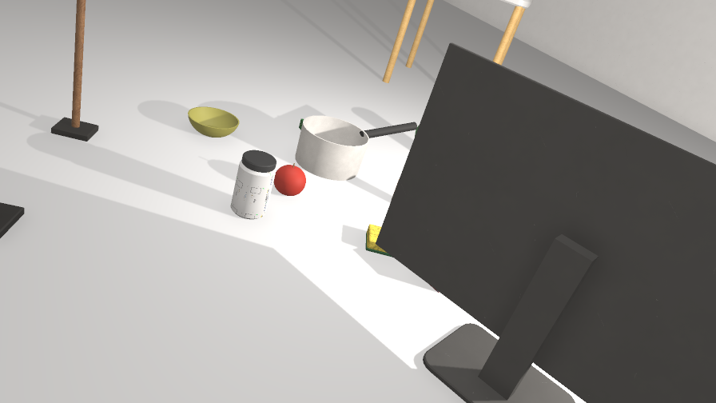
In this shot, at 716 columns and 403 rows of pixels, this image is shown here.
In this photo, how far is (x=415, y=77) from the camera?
239.7 cm

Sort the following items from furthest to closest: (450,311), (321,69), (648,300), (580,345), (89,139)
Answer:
(321,69)
(89,139)
(450,311)
(580,345)
(648,300)

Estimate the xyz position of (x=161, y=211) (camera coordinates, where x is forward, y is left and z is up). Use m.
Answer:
(1.007, 0.364, -0.019)

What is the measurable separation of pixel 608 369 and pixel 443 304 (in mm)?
327

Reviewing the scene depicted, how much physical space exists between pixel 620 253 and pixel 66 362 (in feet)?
2.36

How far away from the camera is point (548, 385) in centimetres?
88.7

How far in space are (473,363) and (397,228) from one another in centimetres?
25.3

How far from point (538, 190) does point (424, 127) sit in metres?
0.20

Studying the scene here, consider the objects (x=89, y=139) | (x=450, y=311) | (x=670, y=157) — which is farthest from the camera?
(x=89, y=139)

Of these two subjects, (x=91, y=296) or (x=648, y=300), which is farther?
(x=91, y=296)

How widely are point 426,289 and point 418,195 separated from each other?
0.755ft

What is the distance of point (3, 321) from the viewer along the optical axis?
2.309ft

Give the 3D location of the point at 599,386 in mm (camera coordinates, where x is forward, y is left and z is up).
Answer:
(759, -338, -258)

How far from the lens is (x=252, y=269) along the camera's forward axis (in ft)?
3.08

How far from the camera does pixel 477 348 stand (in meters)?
0.92

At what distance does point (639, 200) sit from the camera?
678mm

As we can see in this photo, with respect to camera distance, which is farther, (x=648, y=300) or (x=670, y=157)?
(x=648, y=300)

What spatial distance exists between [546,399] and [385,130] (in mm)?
783

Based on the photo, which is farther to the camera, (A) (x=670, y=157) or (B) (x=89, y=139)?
(B) (x=89, y=139)

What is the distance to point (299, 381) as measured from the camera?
760 millimetres

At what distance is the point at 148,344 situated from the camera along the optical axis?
2.423 feet

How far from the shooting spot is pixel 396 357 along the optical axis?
857 mm

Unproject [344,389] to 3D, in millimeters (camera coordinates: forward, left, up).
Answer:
(771, 19, -266)
